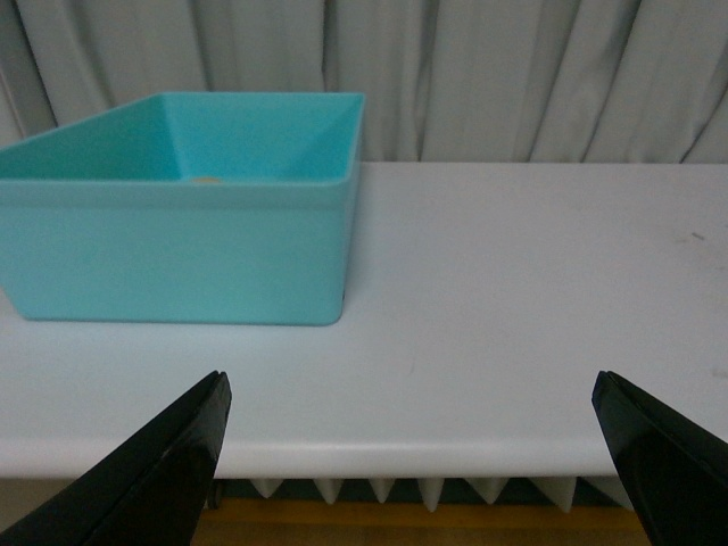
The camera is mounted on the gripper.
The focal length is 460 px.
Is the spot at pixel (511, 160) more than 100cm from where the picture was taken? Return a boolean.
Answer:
False
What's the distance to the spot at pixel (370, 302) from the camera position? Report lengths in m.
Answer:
0.370m.
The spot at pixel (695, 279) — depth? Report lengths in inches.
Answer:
16.6in.
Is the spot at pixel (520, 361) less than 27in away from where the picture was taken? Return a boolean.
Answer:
True
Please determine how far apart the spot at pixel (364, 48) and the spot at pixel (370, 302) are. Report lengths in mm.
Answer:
353mm.
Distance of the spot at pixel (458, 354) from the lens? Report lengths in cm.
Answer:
32.0cm.
